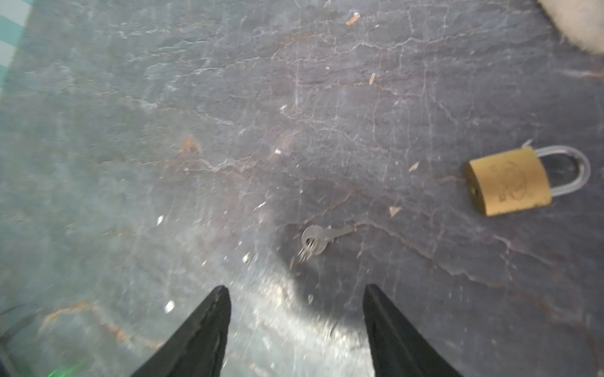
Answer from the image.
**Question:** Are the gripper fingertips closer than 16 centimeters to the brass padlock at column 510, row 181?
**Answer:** Yep.

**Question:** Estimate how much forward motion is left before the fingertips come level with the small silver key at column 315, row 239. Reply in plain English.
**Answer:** The small silver key at column 315, row 239 lies ahead of the gripper tips, along the gripper axis, by 3.6 centimeters.

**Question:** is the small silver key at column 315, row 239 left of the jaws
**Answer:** Nope.

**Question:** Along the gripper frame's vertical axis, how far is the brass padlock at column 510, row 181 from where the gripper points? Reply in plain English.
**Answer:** The up/down offset of the brass padlock at column 510, row 181 from the tool axis, in the end effector's frame, is 4.6 centimeters up.

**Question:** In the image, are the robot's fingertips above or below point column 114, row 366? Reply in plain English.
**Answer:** In the image, the robot's fingertips are above point column 114, row 366.

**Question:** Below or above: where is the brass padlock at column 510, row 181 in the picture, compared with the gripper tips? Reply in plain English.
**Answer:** In the picture, the brass padlock at column 510, row 181 is above the gripper tips.

